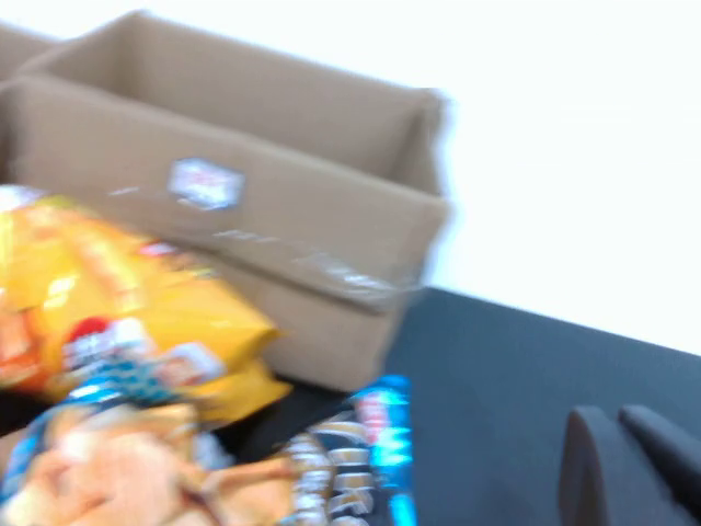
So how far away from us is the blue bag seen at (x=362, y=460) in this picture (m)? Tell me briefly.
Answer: Maybe 0.373 m.
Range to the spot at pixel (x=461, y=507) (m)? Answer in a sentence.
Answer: I'd say 0.428 m.
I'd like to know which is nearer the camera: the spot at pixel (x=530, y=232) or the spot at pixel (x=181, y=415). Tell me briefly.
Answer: Should be the spot at pixel (x=181, y=415).
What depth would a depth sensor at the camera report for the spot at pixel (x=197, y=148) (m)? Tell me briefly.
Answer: 0.377 m from the camera.
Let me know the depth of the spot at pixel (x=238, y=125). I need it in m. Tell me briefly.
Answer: Estimated at 0.547 m.
